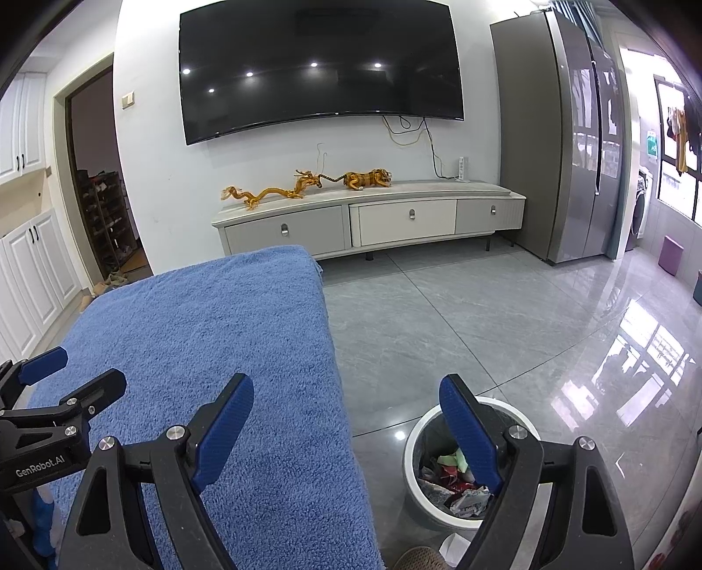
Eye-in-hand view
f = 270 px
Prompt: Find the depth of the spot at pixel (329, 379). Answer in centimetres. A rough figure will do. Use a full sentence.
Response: The range from the camera to the spot at pixel (329, 379) is 26 centimetres.

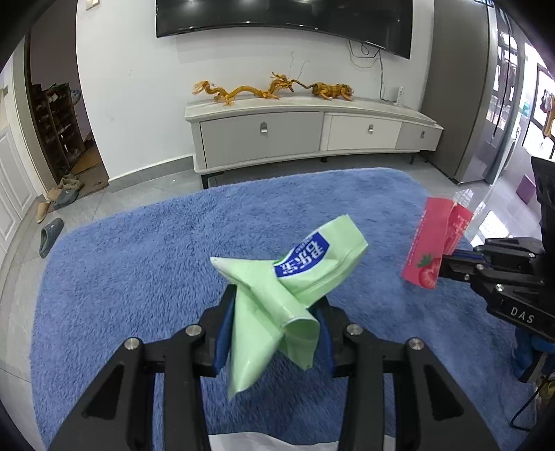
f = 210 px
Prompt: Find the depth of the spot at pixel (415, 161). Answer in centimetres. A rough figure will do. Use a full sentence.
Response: The range from the camera to the spot at pixel (415, 161) is 141 centimetres.

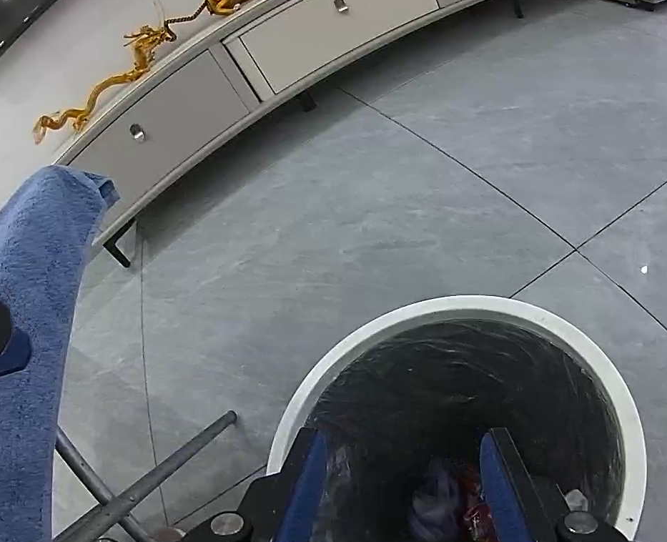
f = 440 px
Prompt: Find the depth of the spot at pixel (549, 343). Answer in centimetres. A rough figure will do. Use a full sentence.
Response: The range from the camera to the spot at pixel (549, 343) is 26 centimetres.

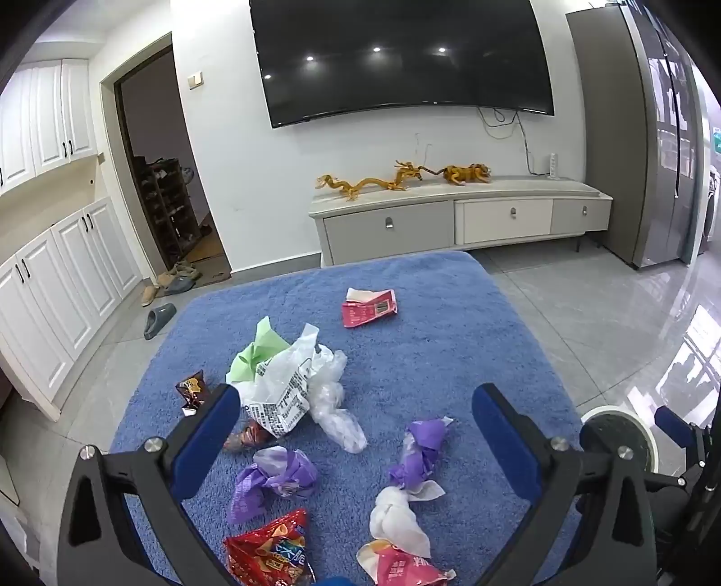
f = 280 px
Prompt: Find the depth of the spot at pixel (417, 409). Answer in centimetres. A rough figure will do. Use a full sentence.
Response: The range from the camera to the spot at pixel (417, 409) is 25 centimetres.

